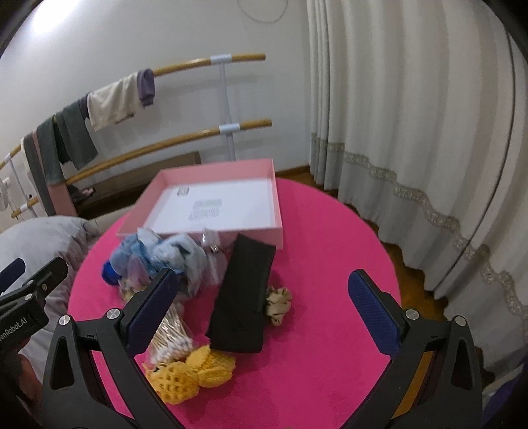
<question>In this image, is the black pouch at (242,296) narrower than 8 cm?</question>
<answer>Yep</answer>
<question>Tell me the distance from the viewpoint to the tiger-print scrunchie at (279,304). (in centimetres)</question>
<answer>20.5 cm</answer>
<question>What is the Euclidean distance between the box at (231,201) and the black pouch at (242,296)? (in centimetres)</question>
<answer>23.9 cm</answer>
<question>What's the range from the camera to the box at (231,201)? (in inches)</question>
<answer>16.2 in</answer>
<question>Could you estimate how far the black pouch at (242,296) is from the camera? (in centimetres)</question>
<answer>20.2 cm</answer>
